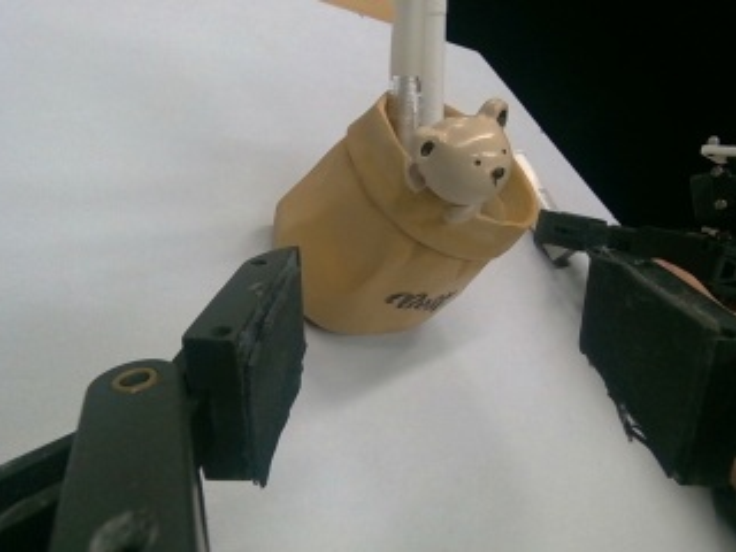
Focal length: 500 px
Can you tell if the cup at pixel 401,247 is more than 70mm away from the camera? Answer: Yes.
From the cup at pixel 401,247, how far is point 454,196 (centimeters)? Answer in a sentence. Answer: The cup at pixel 401,247 and point 454,196 sit about 2.9cm from each other.
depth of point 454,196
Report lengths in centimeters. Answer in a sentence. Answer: From the viewpoint of this photo, point 454,196 is 14.5cm away.
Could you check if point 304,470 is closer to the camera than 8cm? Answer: No.
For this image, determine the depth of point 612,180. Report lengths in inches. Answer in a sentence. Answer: Measured from the camera, point 612,180 is 41.3in away.
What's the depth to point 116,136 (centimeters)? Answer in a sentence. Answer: Measured from the camera, point 116,136 is 20.4cm away.
